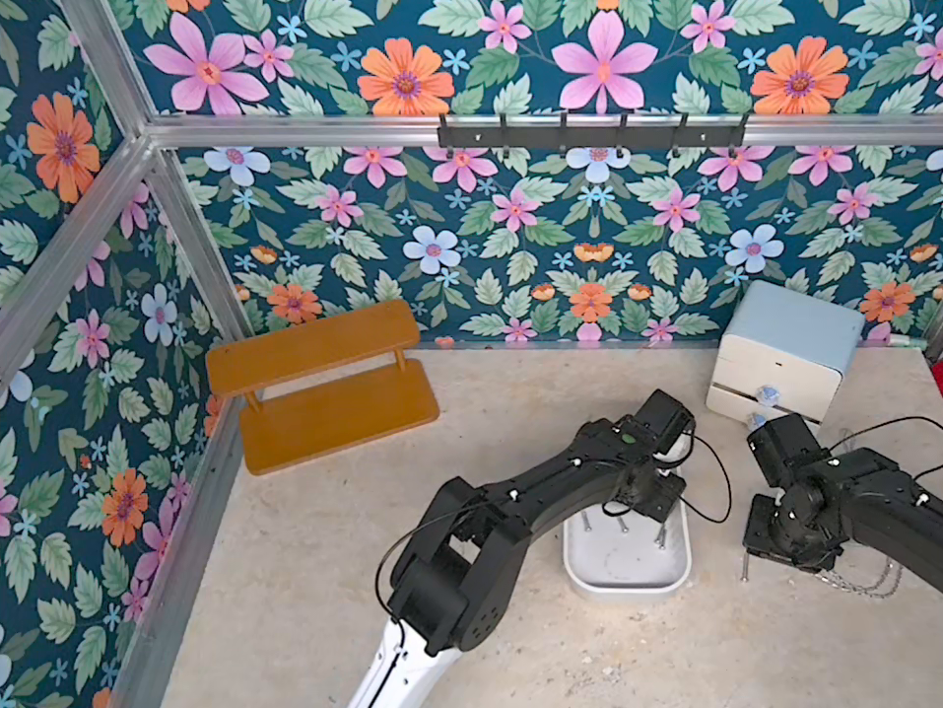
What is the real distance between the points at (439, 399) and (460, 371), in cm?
6.9
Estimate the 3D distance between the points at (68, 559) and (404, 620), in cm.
48.8
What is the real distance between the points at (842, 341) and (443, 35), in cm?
66.3
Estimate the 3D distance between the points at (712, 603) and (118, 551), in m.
0.774
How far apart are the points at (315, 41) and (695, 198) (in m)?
0.544
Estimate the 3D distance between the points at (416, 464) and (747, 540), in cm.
50.8
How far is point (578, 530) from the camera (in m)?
1.000
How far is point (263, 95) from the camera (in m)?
0.925
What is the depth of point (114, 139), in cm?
92.0
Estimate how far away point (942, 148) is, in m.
0.988
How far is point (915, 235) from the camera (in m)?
1.097
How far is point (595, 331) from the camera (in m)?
1.240
